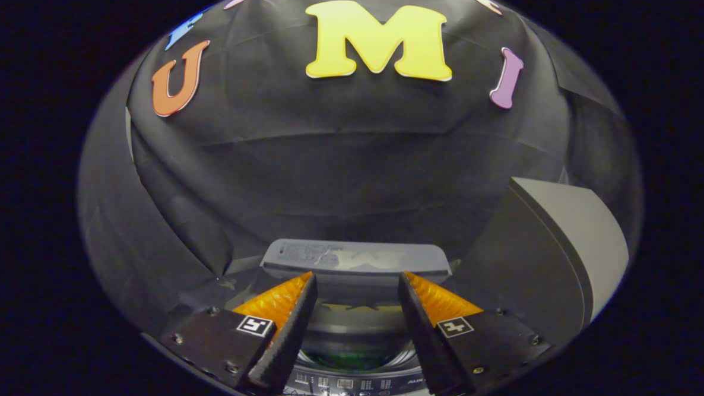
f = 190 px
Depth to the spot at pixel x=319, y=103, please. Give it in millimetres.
396 mm

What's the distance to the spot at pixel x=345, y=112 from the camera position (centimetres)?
41.6 cm

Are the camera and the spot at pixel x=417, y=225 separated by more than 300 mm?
Yes

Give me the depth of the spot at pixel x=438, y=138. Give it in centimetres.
46.7 cm

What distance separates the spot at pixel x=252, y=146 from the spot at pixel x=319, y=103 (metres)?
0.230 m

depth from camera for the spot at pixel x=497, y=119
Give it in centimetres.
41.3 cm

